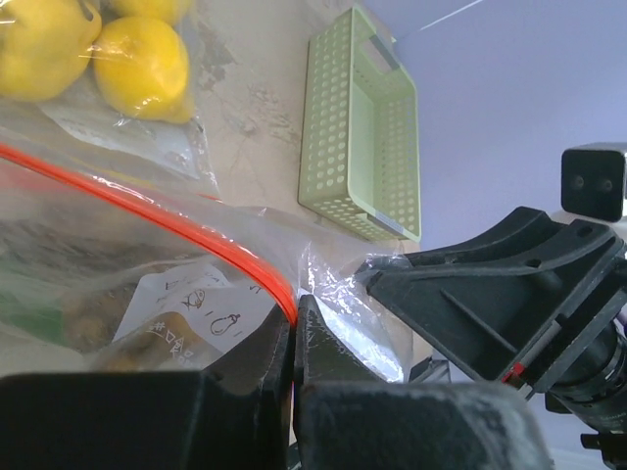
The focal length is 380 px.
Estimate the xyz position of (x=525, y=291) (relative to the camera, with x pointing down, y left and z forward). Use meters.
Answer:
(0.027, -0.106, 0.193)

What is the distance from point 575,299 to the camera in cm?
18.4

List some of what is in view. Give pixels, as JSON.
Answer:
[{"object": "red zip strip", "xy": [147, 211]}]

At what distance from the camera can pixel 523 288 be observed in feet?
0.632

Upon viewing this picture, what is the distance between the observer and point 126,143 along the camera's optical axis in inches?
11.79

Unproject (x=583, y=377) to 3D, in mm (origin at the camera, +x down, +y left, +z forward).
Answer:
(77, -146, 207)

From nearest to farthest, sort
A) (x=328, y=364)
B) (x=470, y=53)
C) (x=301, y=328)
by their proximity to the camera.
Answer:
(x=328, y=364), (x=301, y=328), (x=470, y=53)

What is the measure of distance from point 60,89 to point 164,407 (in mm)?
278

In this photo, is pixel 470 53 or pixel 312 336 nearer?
pixel 312 336

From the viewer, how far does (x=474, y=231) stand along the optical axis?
774 mm

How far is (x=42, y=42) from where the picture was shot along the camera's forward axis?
214 mm

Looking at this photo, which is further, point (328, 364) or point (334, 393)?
point (328, 364)

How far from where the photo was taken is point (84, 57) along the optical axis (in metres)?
0.236

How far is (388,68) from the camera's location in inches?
24.53

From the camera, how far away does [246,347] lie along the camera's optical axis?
0.092 metres

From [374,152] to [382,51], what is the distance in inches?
6.39

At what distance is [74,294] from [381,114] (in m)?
0.582

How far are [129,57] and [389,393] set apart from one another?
0.981ft
